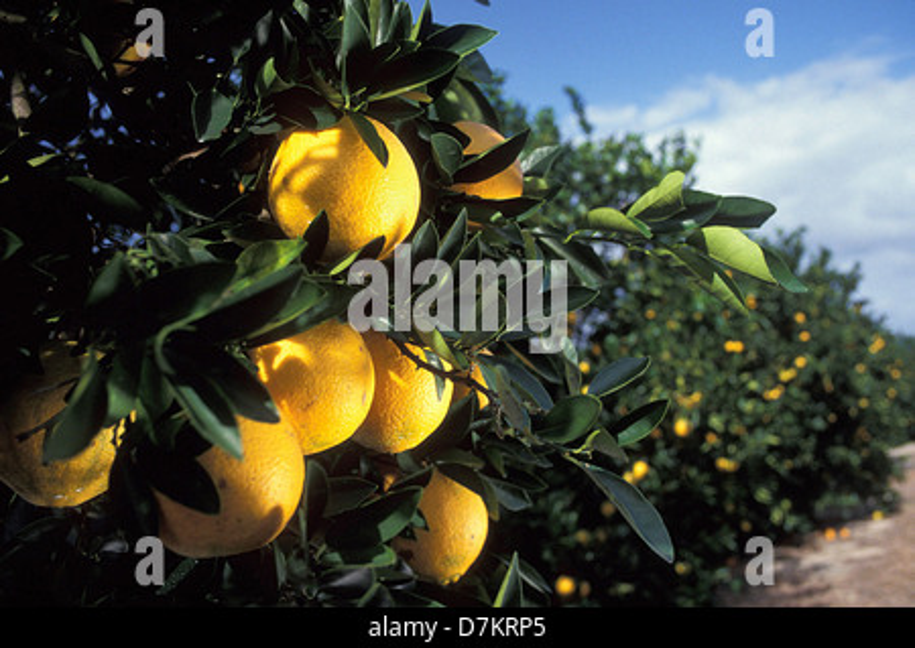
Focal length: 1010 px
deeper object, the orange at <344, 187> vs the green leaf at <202, 401>	the orange
the orange at <344, 187> est. width	3.2 in
estimated 3D distance, the twig at <444, 372> to the orange at <344, 187>	4.6 in
